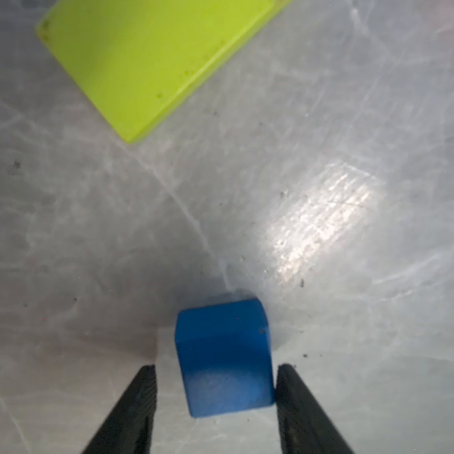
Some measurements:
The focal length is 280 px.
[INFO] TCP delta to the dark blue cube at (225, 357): Right by 0.1 in; up by 0.5 in; back by 0.0 in
